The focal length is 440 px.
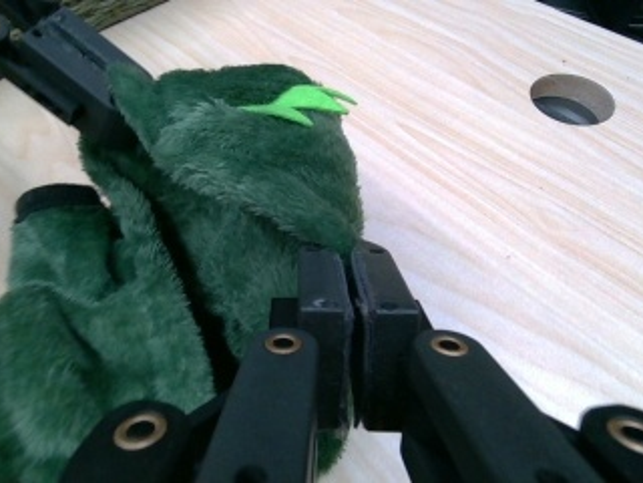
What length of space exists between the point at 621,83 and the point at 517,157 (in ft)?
0.340

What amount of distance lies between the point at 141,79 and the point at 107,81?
0.033ft

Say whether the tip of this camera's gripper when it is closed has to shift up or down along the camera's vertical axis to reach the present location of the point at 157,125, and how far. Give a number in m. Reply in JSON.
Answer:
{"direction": "up", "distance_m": 0.040}

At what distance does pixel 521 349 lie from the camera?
0.640ft

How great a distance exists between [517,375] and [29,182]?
28.0cm

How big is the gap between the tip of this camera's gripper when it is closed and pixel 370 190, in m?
0.138

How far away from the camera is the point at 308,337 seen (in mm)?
71

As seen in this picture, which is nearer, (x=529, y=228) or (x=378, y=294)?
(x=378, y=294)

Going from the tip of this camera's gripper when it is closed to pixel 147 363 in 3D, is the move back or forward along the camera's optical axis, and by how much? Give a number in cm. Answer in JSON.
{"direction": "forward", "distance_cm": 1.8}

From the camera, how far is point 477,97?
286mm

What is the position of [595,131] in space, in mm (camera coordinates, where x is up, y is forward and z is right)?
(65, 267, 163)

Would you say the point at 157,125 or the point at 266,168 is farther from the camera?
the point at 157,125

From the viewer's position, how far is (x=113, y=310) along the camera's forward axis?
146mm

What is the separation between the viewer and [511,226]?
23.0 cm

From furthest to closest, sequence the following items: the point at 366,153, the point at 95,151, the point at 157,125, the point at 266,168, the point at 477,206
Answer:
the point at 366,153
the point at 477,206
the point at 95,151
the point at 157,125
the point at 266,168

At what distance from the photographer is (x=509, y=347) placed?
195 mm

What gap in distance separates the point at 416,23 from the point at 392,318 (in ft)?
1.047

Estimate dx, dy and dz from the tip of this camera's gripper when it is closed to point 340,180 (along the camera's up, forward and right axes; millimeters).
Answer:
(22, 1, 2)

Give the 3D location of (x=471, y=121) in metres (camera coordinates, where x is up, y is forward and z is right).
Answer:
(0.073, 0.273, 0.092)

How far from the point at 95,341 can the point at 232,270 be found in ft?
0.213

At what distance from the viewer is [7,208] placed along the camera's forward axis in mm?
240

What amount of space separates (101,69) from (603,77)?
30.6cm

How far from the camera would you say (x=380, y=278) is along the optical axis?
0.285 feet

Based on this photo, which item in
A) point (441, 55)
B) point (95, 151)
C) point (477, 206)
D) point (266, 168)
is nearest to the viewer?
point (266, 168)

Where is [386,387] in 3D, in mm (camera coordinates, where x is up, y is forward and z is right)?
(-25, 77, 11)

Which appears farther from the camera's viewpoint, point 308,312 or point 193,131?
point 193,131

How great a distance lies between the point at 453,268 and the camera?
0.713ft
